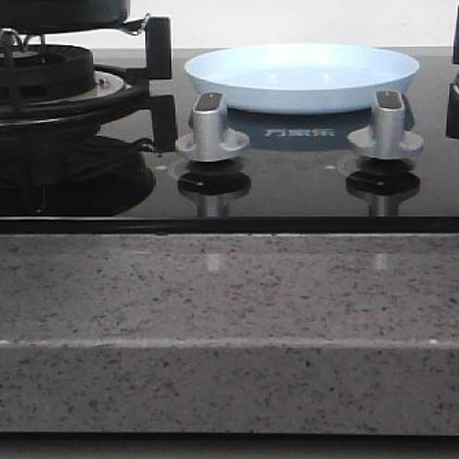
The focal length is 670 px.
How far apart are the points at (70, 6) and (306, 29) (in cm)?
37.4
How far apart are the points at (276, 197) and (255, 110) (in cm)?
39.8
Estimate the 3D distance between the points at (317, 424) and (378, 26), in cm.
61.8
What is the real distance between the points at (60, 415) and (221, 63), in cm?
40.2
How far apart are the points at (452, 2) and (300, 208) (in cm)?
30.4
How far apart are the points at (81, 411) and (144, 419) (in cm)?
2.3
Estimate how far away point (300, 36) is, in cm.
78.1
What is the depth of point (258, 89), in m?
0.457
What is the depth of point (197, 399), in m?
0.243
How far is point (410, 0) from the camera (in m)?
0.765
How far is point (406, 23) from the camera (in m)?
0.771
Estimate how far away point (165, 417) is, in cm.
24.7
